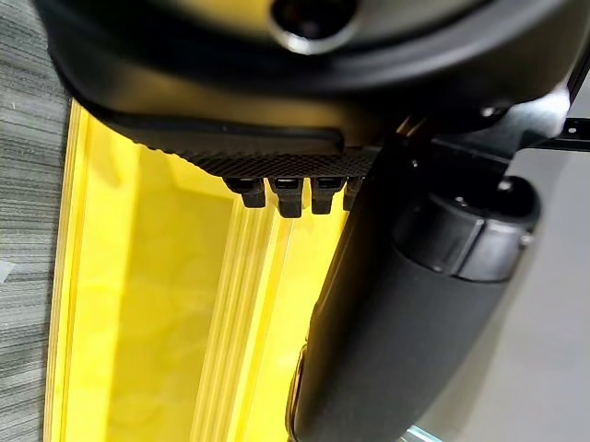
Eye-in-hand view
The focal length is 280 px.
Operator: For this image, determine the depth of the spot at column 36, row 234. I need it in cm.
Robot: 53.7 centimetres
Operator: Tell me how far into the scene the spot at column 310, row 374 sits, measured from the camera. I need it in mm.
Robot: 73 millimetres
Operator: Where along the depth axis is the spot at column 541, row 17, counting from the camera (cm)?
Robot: 3.8 centimetres
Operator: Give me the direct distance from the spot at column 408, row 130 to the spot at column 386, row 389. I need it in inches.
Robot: 2.2 inches
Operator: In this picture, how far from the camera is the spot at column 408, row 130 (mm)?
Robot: 53 millimetres
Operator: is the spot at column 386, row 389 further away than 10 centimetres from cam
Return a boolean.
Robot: false
